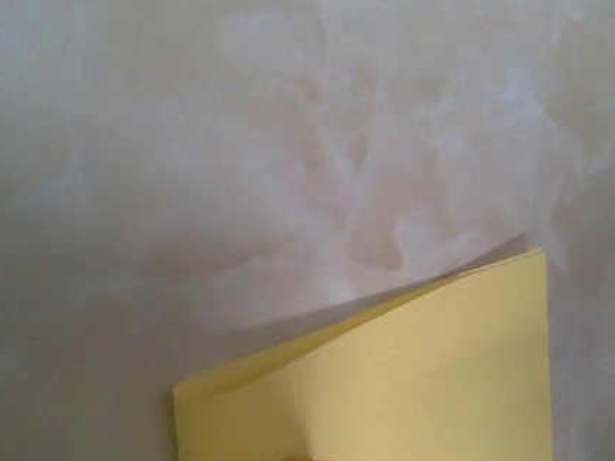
How far does the spot at (398, 171) lie from the point of view of this shot (m)? -> ~0.106 m
Say which is nearer to the lens: the spot at (142, 86) or the paper located at (434, 380). -> the spot at (142, 86)
Given 0.1 m, is the spot at (124, 119) nearer the camera than that? -> yes
Please tell me the depth of the spot at (401, 81) as seen from the camera. Use m. -> ~0.106 m
What distance separates the spot at (358, 238) from the camera (m)? -> ~0.100 m
